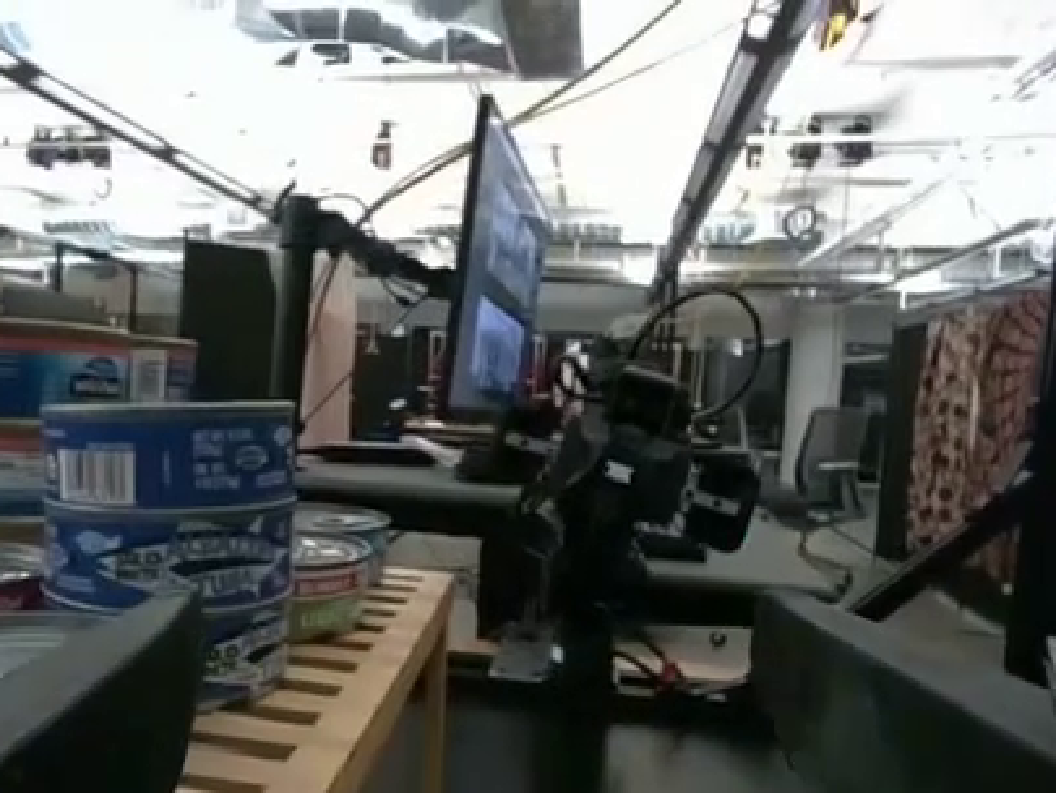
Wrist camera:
Would you mind estimating how wide the blue-and-red labelled can located at column 194, row 455 is?
Options: 1.4 centimetres | 3.1 centimetres
3.1 centimetres
how long the blue-and-red labelled can located at column 194, row 455 in real life
Options: 14.4 centimetres | 7.7 centimetres
7.7 centimetres
